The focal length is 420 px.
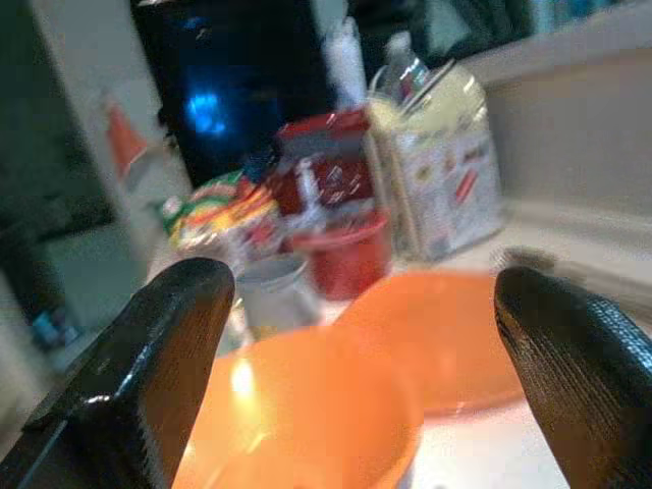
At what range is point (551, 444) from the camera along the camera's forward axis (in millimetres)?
80

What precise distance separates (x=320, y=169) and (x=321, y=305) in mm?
183

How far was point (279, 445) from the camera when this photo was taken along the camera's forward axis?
27.7 cm

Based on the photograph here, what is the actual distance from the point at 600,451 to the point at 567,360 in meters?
0.014

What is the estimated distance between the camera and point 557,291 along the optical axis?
0.254 ft

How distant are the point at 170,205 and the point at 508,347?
0.566 m

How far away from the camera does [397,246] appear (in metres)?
0.568

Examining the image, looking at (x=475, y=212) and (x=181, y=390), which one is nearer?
(x=181, y=390)

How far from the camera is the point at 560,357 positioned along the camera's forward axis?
0.073 metres

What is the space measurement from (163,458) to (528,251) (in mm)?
502

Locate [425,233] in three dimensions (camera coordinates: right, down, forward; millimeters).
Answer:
(120, -12, 520)

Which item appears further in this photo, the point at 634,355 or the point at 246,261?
the point at 246,261

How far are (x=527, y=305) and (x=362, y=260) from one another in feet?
1.291

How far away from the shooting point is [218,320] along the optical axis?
0.297 ft

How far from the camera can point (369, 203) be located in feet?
1.849

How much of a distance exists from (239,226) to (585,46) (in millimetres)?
415

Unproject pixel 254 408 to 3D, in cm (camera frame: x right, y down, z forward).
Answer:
(-5.3, 11.7, 29.2)

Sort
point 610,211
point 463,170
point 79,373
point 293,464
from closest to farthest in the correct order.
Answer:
point 79,373, point 293,464, point 610,211, point 463,170

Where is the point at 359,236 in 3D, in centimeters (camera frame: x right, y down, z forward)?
(3.3, -0.7, 46.6)

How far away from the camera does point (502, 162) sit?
0.569 metres

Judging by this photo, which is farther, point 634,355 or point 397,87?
point 397,87

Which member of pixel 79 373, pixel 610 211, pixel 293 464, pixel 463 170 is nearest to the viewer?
pixel 79 373

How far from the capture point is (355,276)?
48.3cm
